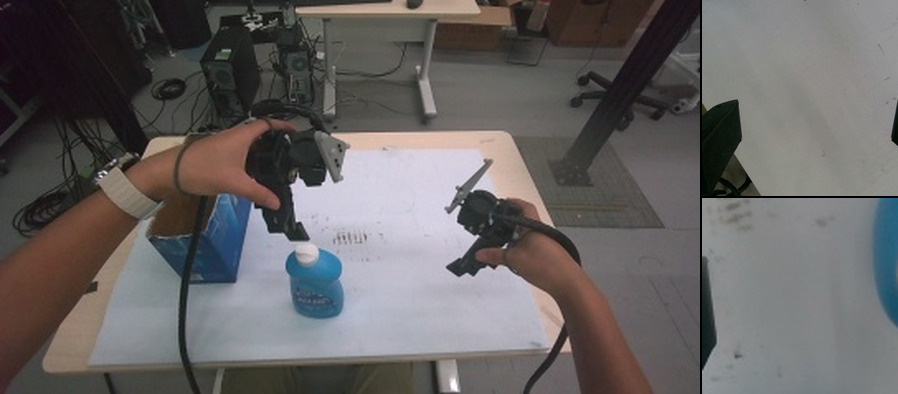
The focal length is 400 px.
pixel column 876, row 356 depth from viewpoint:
35.9 centimetres
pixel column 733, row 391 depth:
39.1 centimetres
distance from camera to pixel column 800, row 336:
36.8 centimetres
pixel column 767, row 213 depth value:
35.1 centimetres
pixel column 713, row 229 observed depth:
36.3 centimetres
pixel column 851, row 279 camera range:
34.9 centimetres
